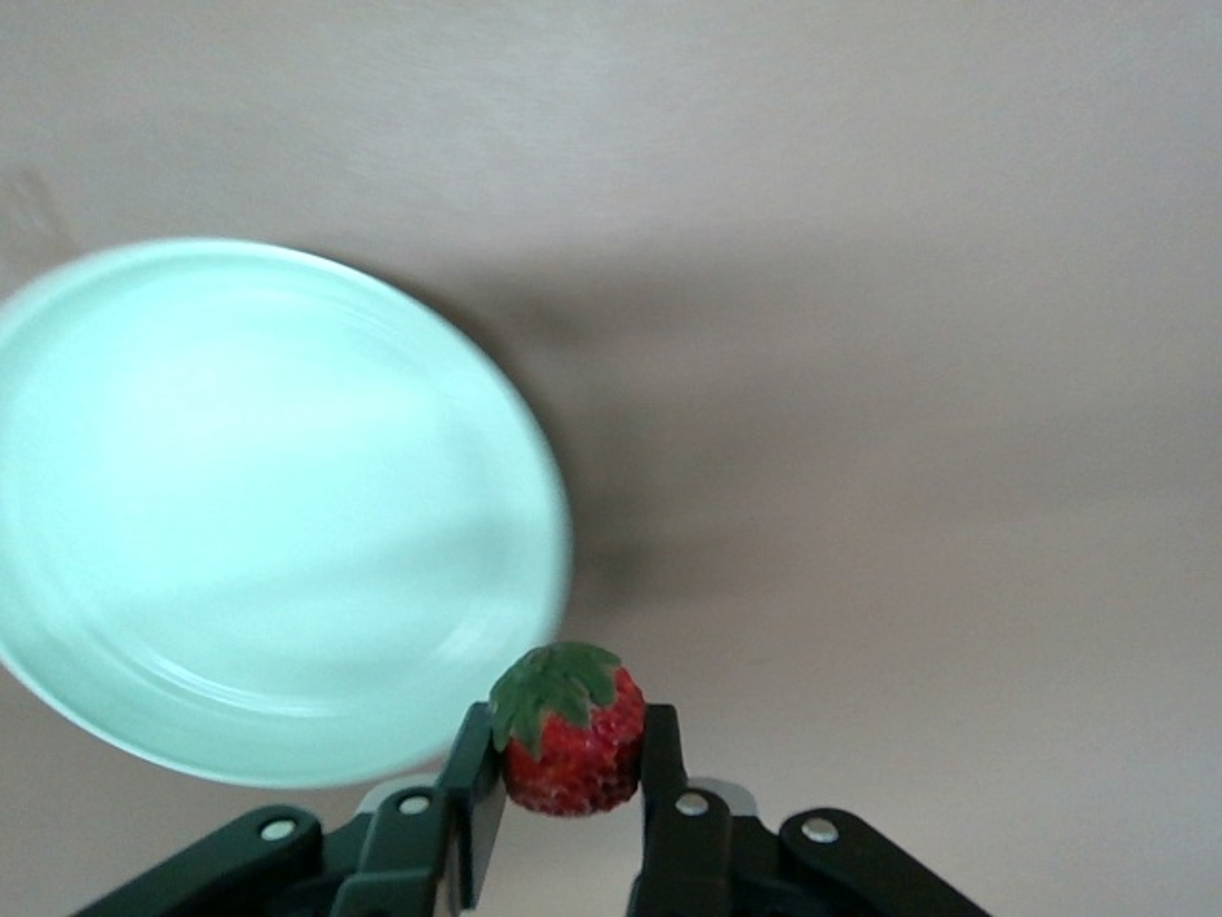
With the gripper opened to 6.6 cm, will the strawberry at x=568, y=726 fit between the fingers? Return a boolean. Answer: true
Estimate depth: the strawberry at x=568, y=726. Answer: 13.3 cm
